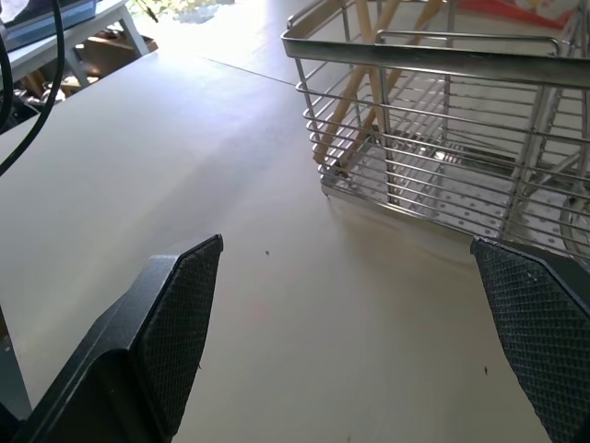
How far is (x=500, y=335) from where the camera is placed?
0.287 ft

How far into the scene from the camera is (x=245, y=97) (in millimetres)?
487

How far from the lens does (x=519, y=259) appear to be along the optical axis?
3.19 inches

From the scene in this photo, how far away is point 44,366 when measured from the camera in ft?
0.92

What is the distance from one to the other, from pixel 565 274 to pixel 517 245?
1.7 centimetres

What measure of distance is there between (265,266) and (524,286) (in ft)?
0.73

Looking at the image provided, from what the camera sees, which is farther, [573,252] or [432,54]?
[573,252]

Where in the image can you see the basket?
[434, 138]

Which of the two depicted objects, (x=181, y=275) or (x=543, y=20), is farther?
(x=543, y=20)

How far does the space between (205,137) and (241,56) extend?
0.714ft

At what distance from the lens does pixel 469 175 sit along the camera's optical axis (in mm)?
296

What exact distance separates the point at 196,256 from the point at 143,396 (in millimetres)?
32

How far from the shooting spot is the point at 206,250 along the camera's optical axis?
9.1 cm

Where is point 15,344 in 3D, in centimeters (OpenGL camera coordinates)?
(-23.2, -10.4, -30.2)

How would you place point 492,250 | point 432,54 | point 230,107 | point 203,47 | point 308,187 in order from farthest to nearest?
point 203,47
point 230,107
point 308,187
point 432,54
point 492,250

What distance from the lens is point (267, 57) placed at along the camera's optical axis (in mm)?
555

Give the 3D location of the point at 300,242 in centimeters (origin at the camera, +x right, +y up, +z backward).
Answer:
(0.8, -1.7, -29.7)

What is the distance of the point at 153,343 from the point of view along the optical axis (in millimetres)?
62
